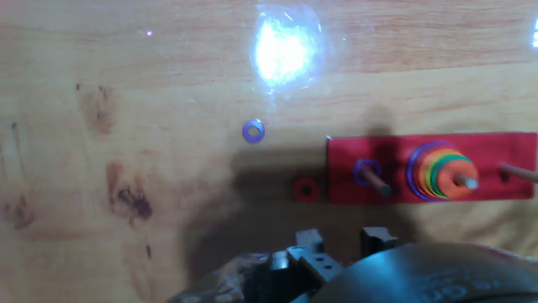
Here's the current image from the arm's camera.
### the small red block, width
Looks like 0.023 m.

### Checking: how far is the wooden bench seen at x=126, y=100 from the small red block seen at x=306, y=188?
It's about 0.173 m.

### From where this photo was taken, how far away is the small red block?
0.339 m from the camera.

